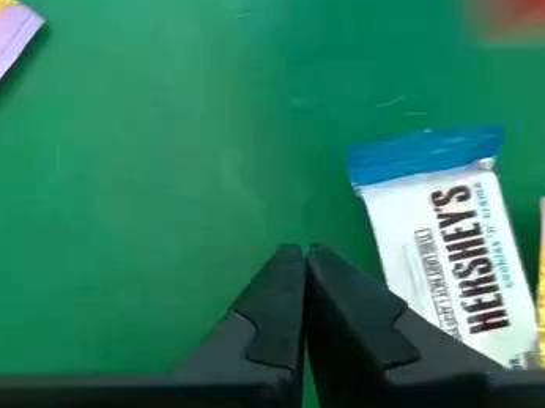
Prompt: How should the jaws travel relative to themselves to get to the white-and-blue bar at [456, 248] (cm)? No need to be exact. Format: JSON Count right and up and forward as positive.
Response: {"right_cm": 3, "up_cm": 0, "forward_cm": 0}

